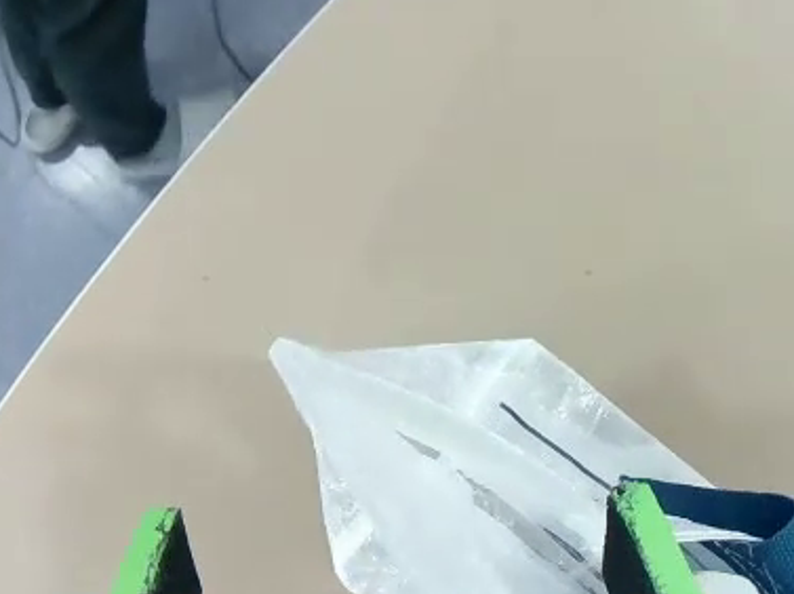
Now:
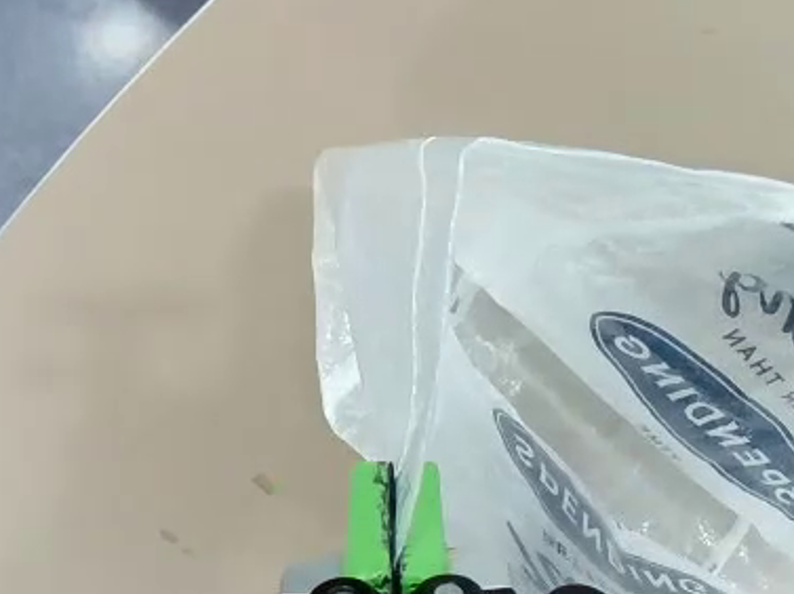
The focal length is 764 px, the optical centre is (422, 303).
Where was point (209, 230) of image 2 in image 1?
[101, 546]
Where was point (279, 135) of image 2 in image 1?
[155, 453]
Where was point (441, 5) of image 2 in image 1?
[306, 299]
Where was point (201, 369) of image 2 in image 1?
out of view
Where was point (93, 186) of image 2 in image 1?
out of view
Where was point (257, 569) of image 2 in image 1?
out of view
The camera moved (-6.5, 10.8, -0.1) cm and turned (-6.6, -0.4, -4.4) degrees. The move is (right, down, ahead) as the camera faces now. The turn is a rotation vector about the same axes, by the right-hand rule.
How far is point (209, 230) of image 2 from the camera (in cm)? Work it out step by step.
Same point in image 1: (101, 546)
Lens distortion: too large to triangulate
Estimated depth ≈ 37.5 cm
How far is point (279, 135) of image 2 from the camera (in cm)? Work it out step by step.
Same point in image 1: (155, 453)
Lens distortion: too large to triangulate
Estimated depth ≈ 37.8 cm
